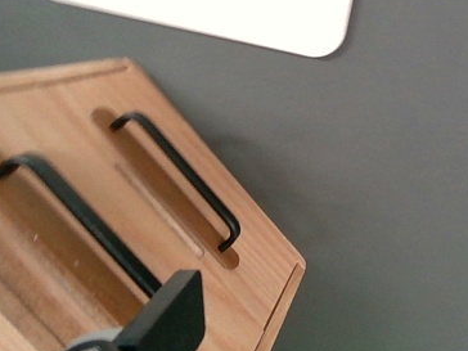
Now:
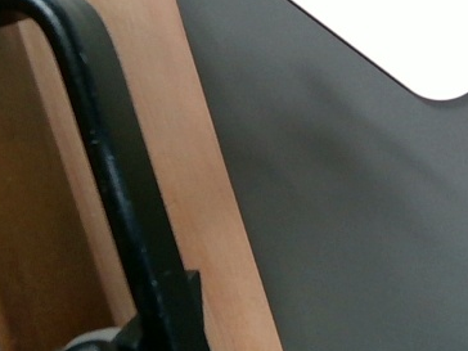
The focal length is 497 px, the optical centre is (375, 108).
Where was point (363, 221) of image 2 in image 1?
[316, 145]
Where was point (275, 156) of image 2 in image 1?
[248, 128]
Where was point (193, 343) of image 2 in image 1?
on the gripper
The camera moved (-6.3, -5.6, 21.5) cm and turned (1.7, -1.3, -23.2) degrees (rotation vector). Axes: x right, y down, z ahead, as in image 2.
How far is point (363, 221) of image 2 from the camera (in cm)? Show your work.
Match in image 1: (316, 145)
Lens distortion: small
Without the rotation = (316, 145) rotated by (-1.7, 1.3, 23.2) degrees = (314, 135)
Shift in y = 135 - 221 = -86 px
Pixels from centre = 135 - 108 = 27 px
Depth = (focal length × move down - pixels from centre × move ahead) / shift = (497 × (-5.6) - 27 × 21.5) / (-86) = (-2783.2 - 580.5) / (-86) = -3363.7 / (-86) = 39.1 cm
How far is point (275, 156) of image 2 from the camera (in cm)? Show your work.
Match in image 1: (248, 128)
Lens distortion: small
Without the rotation = (248, 128) rotated by (-1.7, 1.3, 23.2) degrees = (259, 93)
Shift in y = 93 - 156 = -63 px
Pixels from centre = 93 - 108 = -15 px
Depth = (focal length × move down - pixels from centre × move ahead) / shift = (497 × (-5.6) - (-15) × 21.5) / (-63) = (-2783.2 - (-322.5)) / (-63) = -2460.7 / (-63) = 39.1 cm
